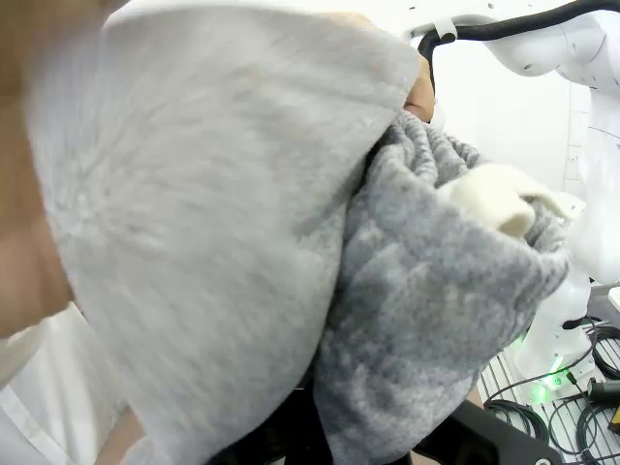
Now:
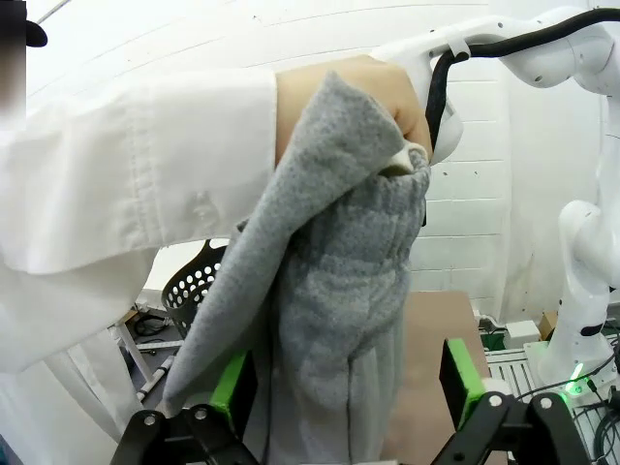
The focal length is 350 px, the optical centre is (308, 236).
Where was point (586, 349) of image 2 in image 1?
[566, 342]
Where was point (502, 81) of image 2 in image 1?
[470, 65]
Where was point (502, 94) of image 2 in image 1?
[469, 78]
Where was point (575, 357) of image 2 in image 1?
[555, 351]
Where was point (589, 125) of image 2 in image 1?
[557, 112]
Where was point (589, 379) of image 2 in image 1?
[569, 371]
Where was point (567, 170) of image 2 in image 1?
[533, 156]
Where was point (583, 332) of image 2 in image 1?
[565, 326]
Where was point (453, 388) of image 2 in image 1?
on the gripper
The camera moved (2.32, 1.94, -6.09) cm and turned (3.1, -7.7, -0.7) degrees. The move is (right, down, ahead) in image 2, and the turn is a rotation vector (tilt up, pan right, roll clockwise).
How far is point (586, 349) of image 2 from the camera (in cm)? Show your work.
Match in image 1: (566, 342)
Lens distortion: too large to triangulate
Depth by eye: about 52.4 cm
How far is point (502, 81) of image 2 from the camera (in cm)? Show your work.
Match in image 1: (470, 65)
Lens distortion: too large to triangulate
Depth by eye: about 127.1 cm
